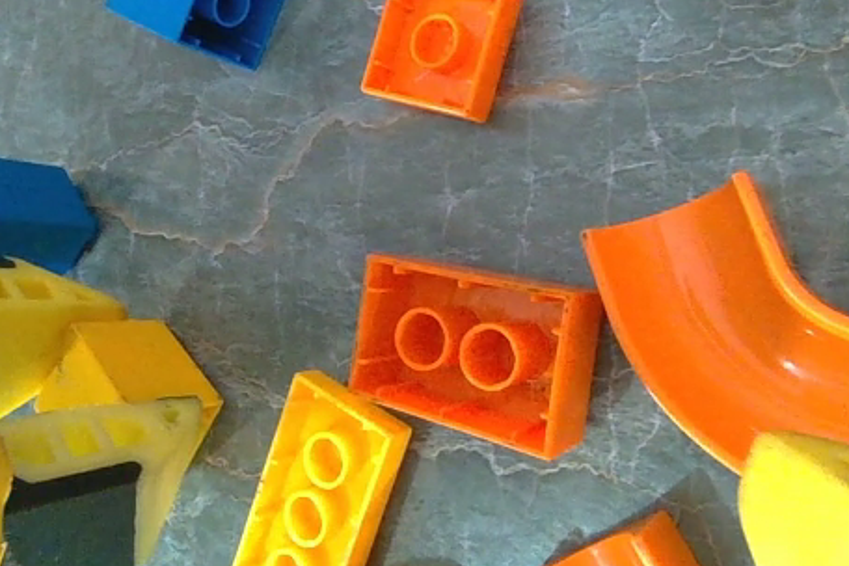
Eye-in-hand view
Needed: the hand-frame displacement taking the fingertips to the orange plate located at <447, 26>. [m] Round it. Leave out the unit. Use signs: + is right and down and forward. (+0.02, -0.03, +0.11)
